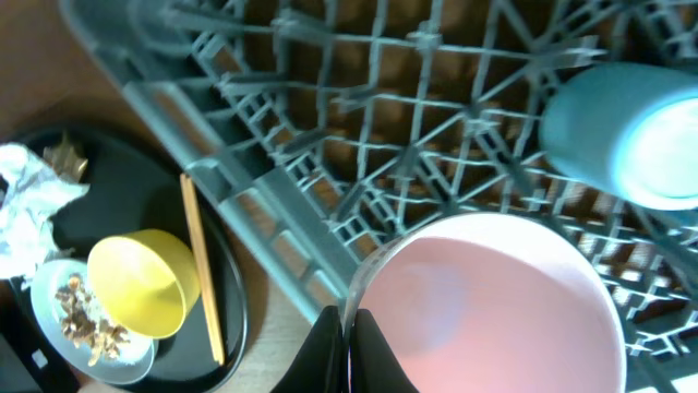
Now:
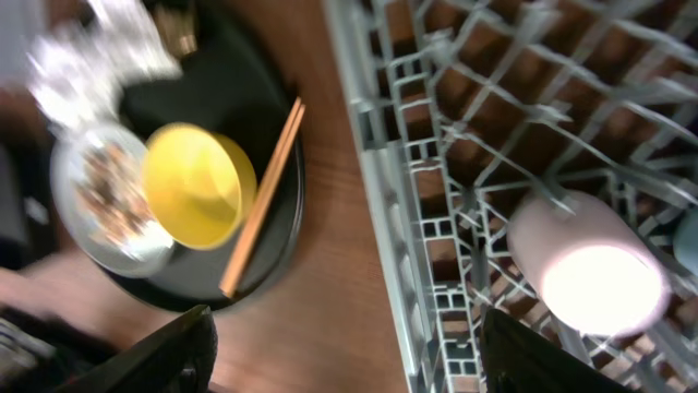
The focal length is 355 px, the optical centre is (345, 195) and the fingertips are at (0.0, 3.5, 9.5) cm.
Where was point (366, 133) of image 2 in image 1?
[220, 185]
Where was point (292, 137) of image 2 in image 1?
[194, 205]
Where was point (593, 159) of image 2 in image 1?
[441, 110]
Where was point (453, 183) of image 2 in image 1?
[341, 185]
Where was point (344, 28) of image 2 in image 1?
[148, 106]
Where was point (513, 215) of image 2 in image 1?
[400, 191]
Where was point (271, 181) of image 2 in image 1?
[199, 251]
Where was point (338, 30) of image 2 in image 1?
[143, 109]
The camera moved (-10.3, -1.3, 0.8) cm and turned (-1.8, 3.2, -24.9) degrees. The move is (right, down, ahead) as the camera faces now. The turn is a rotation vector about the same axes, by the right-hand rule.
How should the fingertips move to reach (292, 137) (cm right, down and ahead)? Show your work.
In image 1: (194, 205)
Lens distortion: small
With the camera's turn undone = (194, 205) rotated by (1.8, -3.2, 24.9) degrees = (183, 124)
Shift in x = 183 − 292 = -109 px
Pixels from centre = 183 − 345 = -162 px
Depth = (focal length × move right − pixels from centre × move ahead) ÷ shift = (355 × (-10.3) − (-162) × 0.8) ÷ (-109) = (-3656.5 − (-129.6)) ÷ (-109) = -3526.9 ÷ (-109) = 32.4 cm
Right of the camera = (x − centre x) × depth ÷ focal length = (292 − 345) × 32.4 ÷ 355 = -4.8 cm
Down from the camera = (y − centre y) × depth ÷ focal length = (137 − 195) × 32.4 ÷ 355 = -5.3 cm
Offset = (right, down, depth) − fingertips = (-4.8, -5.3, 32.4) − (0.0, 3.5, 9.5) = (-4.8, -8.8, 22.9) cm
Would closing now pinch that exact spot? no
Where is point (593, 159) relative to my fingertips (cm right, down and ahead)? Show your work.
In image 1: (441, 110)
Lens distortion: small
With the camera's turn undone = (441, 110) rotated by (1.8, -3.2, 24.9) degrees = (450, 144)
Shift in x = 450 − 593 = -143 px
Pixels from centre = 450 − 345 = 105 px
Depth = (focal length × move right − pixels from centre × move ahead) ÷ shift = (355 × (-10.3) − 105 × 0.8) ÷ (-143) = (-3656.5 − 84) ÷ (-143) = -3740.5 ÷ (-143) = 26.2 cm
Right of the camera ≈ 18.5 cm
Down from the camera ≈ -2.7 cm
Offset = (right, down, depth) − fingertips = (18.5, -2.7, 26.2) − (0.0, 3.5, 9.5) = (18.5, -6.2, 16.7) cm
Would closing now pinch that exact spot? no
